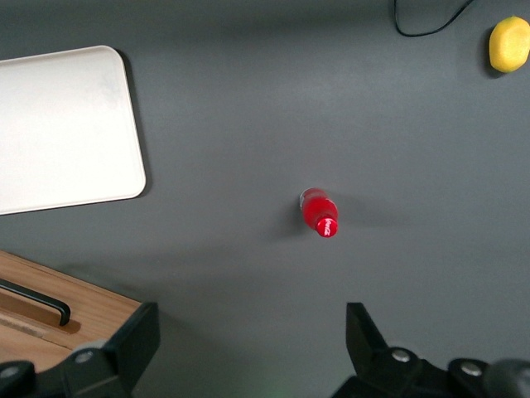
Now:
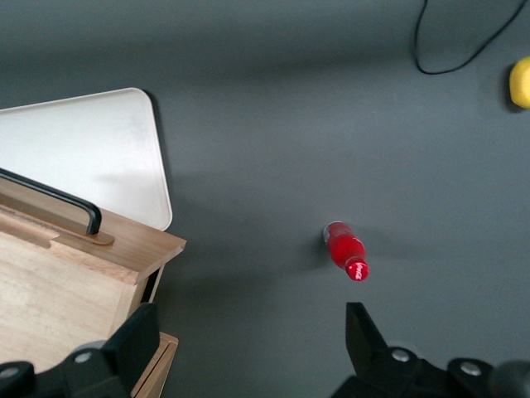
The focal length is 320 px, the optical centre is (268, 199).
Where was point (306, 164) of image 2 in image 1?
[283, 128]
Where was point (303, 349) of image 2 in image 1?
[279, 317]
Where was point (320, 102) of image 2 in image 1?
[297, 64]
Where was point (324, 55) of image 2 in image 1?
[301, 15]
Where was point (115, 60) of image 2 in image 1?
[84, 16]
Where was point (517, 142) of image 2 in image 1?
[494, 108]
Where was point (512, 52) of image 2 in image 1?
[492, 14]
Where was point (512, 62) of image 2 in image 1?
[491, 25]
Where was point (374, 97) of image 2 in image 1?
[352, 59]
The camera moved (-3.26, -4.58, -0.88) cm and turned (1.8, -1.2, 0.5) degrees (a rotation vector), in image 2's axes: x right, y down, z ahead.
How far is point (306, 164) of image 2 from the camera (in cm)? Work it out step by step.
Same point in image 1: (283, 128)
Lens distortion: small
With the camera's turn undone = (283, 128) rotated by (-1.8, 1.2, -0.5) degrees = (289, 138)
Parallax in y = 138 - 164 = -26 px
Pixels from centre = 138 - 199 = -61 px
Depth = (focal length · move down - pixels from centre · move ahead) / parallax = (320 · (-4.58) - (-61) · (-0.88)) / (-26) = (-1465.6 - 53.68) / (-26) = -1519.28 / (-26) = 58.4 cm
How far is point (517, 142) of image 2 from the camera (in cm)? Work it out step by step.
Same point in image 1: (494, 108)
Lens distortion: small
With the camera's turn undone = (494, 108) rotated by (-1.8, 1.2, -0.5) degrees = (501, 115)
Parallax in y = 115 - 142 = -27 px
Pixels from centre = 115 - 199 = -84 px
Depth = (focal length · move down - pixels from centre · move ahead) / parallax = (320 · (-4.58) - (-84) · (-0.88)) / (-27) = (-1465.6 - 73.92) / (-27) = -1539.52 / (-27) = 57.0 cm
